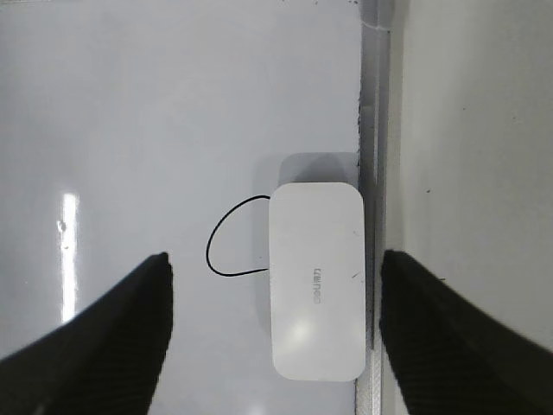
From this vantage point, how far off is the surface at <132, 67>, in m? Its depth is about 0.304 metres.
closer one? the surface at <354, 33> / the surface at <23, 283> Pretty sure it's the surface at <354, 33>.
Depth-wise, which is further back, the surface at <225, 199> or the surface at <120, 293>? The surface at <225, 199> sits farther back.
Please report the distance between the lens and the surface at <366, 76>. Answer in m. About 0.286 metres.
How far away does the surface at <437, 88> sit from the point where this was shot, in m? Depth: 0.291 metres.
